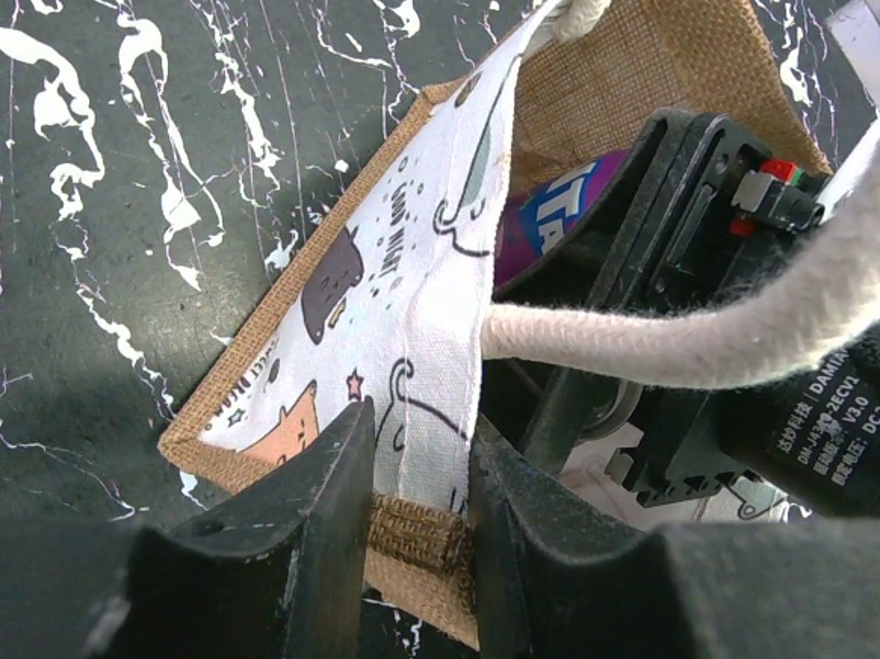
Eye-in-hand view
In image terms, is the cream handle located at (737,319) left of the end effector?
No

Camera-to-cream handle located at (737,319) range? No need to be exact.
3 in

